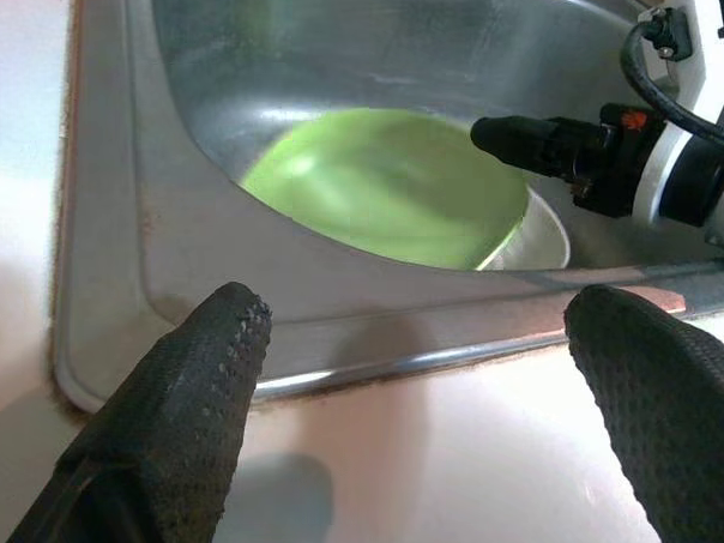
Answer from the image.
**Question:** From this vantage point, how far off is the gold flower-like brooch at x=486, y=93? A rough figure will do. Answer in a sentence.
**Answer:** I'd need a view that shows the gold flower-like brooch, and this one doesn't.

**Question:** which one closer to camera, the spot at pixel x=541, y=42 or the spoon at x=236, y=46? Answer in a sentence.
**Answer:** No spoon in view, so I can't say.

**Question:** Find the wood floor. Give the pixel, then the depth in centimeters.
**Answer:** This photo doesn't show any wood floor.

